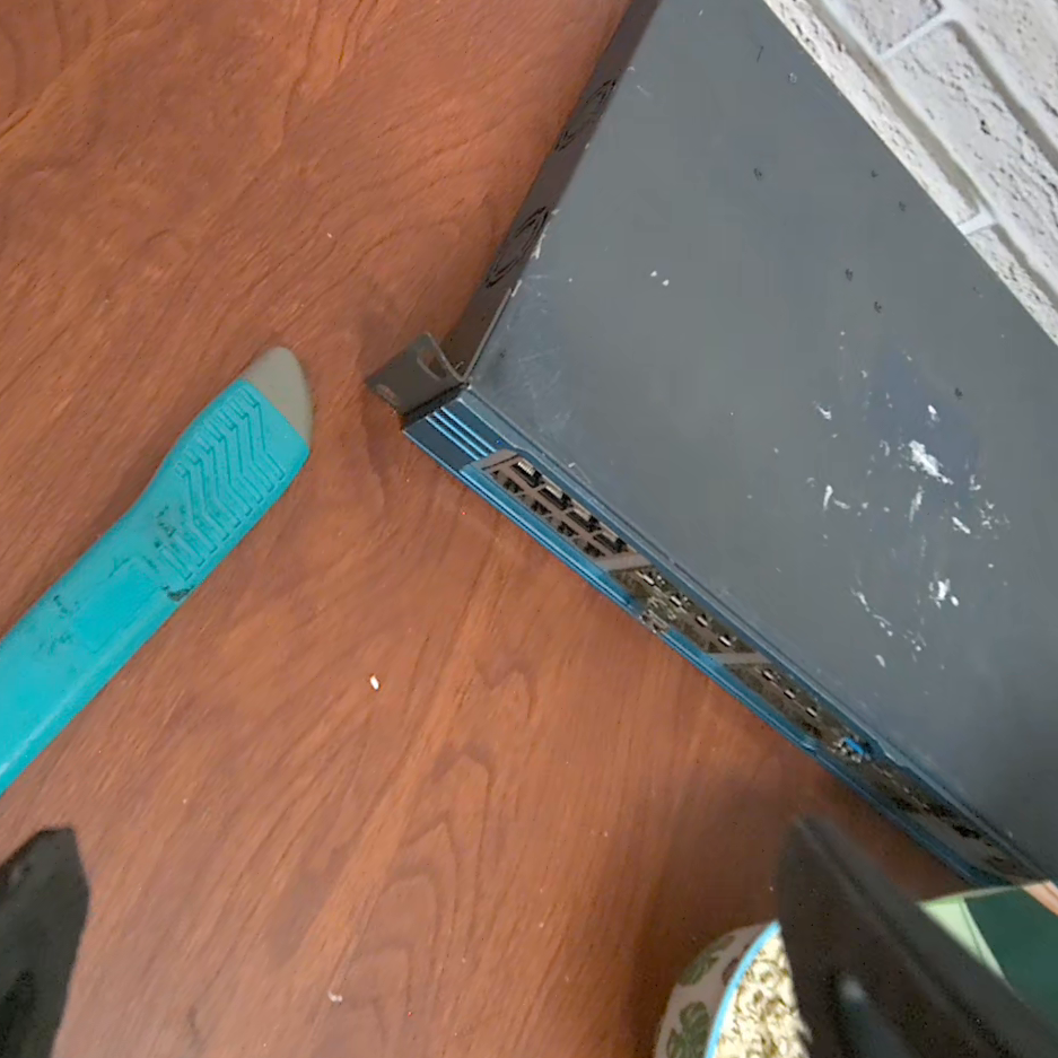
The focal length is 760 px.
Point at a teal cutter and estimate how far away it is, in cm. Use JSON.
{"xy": [238, 456], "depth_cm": 23.6}
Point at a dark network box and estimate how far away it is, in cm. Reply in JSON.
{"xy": [742, 381], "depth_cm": 31.2}
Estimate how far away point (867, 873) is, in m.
0.081
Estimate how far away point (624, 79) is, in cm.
32.3
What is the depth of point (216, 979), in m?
0.214
